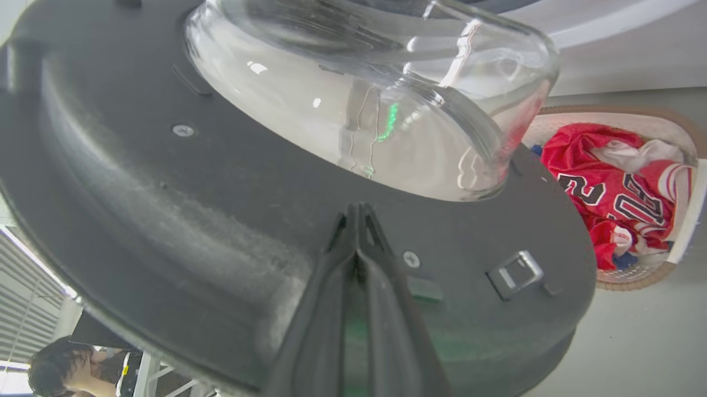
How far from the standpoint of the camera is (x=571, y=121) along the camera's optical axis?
15.66 inches

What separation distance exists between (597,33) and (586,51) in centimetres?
3.4

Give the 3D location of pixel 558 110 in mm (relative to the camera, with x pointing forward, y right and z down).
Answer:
(408, 317, -130)

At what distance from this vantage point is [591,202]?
395 mm

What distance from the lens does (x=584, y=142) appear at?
0.42 metres

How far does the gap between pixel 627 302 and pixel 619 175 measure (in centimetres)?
20.6

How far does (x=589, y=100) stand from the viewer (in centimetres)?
43.1

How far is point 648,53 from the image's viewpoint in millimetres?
285

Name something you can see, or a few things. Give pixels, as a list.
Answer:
- bulging glass bowl [375,100]
- metal latch hook [516,272]
- person [56,370]

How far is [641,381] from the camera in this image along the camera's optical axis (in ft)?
1.24

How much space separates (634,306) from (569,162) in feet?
0.80

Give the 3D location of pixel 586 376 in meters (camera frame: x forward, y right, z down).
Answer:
(0.440, 0.403, 0.311)

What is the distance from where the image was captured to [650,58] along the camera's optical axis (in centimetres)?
29.4

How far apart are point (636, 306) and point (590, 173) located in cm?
21.9

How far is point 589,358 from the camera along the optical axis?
0.44m
